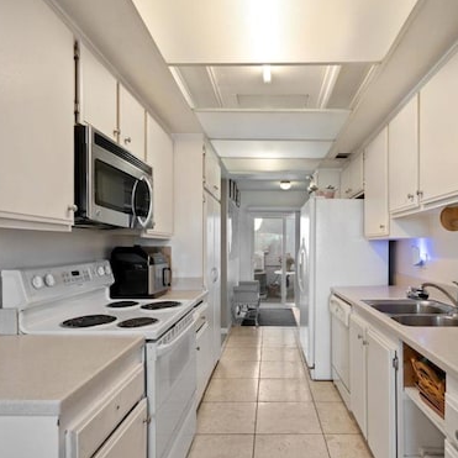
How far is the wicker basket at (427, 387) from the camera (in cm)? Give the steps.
Endpoints: (425, 359), (438, 415)
True span ≈ 24.5 cm
Span in pixels = √((438 - 425)² + (415 - 359)²) = 57 px
Focal length ≈ 350 px
Distance from the camera = focal length × true span / span in pixels = 350 × 24.5 / 57 = 150.4 cm
